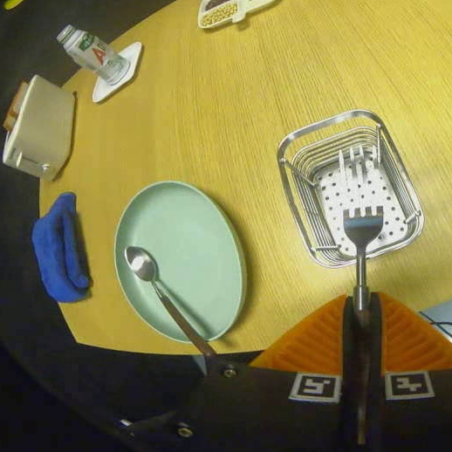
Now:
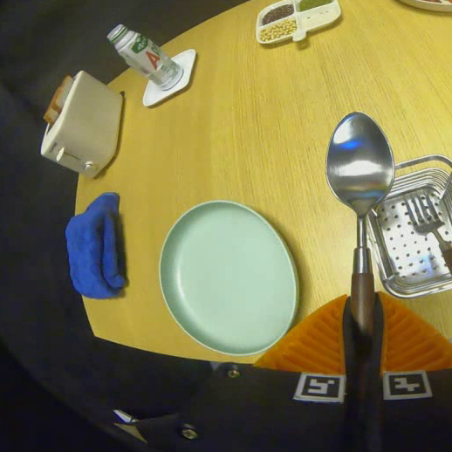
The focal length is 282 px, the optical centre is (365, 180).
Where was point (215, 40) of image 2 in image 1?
[159, 30]
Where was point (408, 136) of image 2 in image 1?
[345, 102]
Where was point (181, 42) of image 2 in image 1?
[128, 36]
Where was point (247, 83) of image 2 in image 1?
[189, 67]
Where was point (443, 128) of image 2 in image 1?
[380, 93]
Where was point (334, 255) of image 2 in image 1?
[276, 228]
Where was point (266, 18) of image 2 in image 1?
[209, 5]
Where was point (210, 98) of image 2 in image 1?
[155, 85]
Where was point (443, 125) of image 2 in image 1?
[380, 89]
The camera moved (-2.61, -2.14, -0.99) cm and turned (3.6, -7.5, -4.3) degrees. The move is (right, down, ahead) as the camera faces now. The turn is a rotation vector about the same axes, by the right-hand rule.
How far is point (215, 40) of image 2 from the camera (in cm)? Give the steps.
Match in image 1: (159, 30)
Lens distortion: too large to triangulate
Depth by eye: about 46.7 cm
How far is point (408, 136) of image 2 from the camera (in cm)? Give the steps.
Match in image 1: (345, 102)
Lens distortion: too large to triangulate
Depth by eye: about 31.7 cm
